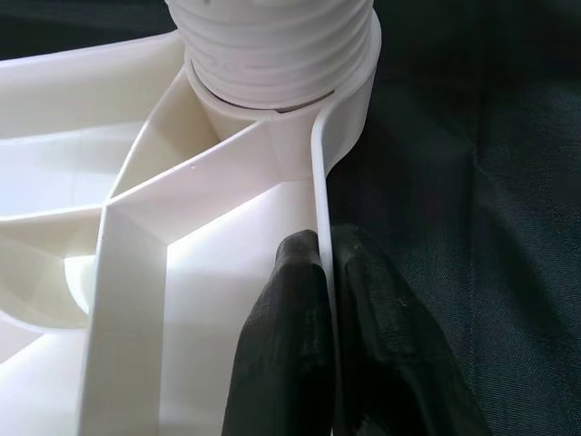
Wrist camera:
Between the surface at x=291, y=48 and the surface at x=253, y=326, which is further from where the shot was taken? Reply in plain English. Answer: The surface at x=291, y=48 is the more distant one.
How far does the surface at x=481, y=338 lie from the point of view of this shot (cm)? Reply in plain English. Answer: Looks like 11 centimetres.
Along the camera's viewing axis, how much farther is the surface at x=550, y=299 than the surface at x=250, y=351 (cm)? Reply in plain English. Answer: Depth difference is 5 centimetres.
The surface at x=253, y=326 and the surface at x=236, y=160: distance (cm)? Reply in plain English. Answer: About 7 centimetres.
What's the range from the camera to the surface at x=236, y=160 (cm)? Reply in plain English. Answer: Around 13 centimetres.
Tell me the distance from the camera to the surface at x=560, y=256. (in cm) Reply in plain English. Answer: It's 12 centimetres away.
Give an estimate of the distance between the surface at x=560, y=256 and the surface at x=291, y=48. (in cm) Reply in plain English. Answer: approx 11 centimetres
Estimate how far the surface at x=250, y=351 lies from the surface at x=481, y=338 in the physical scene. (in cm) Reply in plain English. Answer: My estimate is 9 centimetres.
